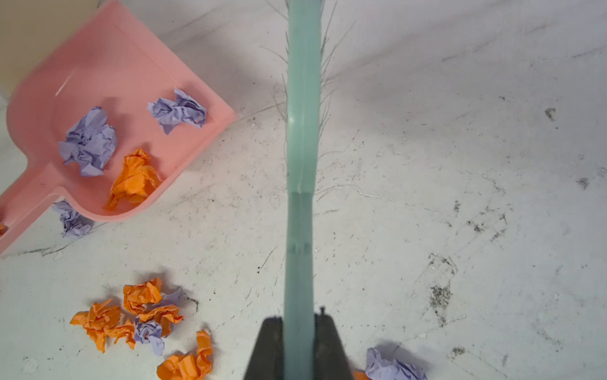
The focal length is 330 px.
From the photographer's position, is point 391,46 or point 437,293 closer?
point 437,293

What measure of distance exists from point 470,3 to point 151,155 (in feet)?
1.05

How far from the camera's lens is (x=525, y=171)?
0.27 meters

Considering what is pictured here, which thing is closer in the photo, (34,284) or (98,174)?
(98,174)

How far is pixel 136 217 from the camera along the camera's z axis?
1.065ft

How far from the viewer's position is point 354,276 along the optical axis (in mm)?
284

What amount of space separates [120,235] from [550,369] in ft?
1.21

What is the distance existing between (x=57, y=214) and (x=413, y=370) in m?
0.36

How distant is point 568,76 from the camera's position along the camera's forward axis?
273 millimetres

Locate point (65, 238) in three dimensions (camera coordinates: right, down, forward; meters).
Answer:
(-0.243, 0.044, 0.335)

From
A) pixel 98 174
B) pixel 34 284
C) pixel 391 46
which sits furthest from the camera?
pixel 34 284

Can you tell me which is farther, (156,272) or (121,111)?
(156,272)

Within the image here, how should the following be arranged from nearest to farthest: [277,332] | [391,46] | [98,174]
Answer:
[277,332]
[98,174]
[391,46]

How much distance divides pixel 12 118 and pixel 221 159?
165 mm

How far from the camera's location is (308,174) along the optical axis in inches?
3.78

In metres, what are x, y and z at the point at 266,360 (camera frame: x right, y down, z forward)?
(-0.009, 0.036, 0.080)

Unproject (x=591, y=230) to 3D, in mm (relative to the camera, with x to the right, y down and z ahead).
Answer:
(218, 27, 259)

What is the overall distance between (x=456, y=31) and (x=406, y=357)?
26.6 cm

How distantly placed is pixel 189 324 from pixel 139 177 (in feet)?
0.43

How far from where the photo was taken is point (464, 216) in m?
0.28

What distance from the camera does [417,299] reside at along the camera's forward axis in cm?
27.3

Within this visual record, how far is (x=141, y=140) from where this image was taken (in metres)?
0.28

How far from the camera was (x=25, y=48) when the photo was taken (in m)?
0.31
